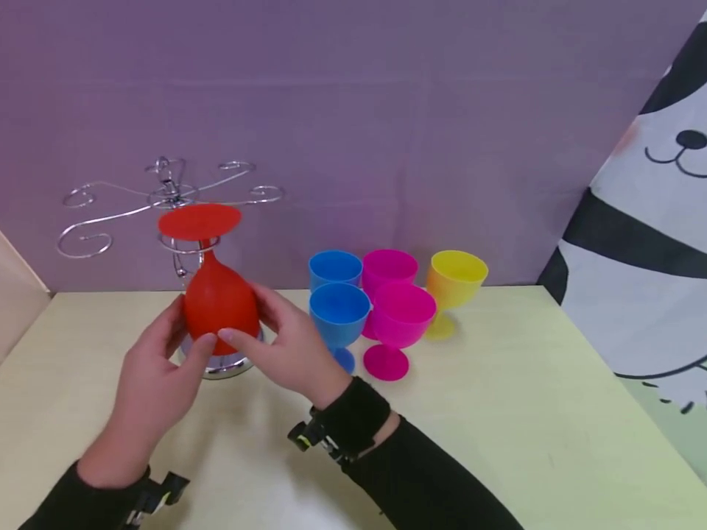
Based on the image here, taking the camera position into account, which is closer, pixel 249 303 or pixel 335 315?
pixel 249 303

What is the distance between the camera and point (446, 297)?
0.580 meters

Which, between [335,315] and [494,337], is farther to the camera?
[494,337]

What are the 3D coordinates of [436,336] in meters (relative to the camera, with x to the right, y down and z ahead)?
(0.147, 0.142, 0.647)

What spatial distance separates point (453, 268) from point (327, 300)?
0.690 feet

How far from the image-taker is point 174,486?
343mm

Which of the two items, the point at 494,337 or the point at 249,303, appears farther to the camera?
the point at 494,337

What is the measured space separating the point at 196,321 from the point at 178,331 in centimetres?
4.3

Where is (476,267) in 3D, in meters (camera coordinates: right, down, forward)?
(0.186, 0.004, 0.561)

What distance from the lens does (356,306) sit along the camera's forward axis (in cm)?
47.3

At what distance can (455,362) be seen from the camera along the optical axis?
60.5 cm

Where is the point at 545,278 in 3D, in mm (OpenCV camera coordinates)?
(391, 32, 773)

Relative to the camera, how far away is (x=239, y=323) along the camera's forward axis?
14.49 inches

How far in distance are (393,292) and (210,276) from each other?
0.820ft

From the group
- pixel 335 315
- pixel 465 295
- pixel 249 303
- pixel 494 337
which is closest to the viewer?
pixel 249 303

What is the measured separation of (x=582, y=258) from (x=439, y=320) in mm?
295

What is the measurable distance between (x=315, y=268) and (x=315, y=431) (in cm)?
24.9

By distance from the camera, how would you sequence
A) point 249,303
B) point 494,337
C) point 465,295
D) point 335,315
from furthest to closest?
point 494,337 → point 465,295 → point 335,315 → point 249,303

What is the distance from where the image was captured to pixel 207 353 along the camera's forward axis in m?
0.342

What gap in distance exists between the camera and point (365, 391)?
366 mm

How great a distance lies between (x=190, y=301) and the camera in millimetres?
354

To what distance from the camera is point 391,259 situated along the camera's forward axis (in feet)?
1.799

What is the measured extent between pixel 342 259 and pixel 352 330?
0.125m
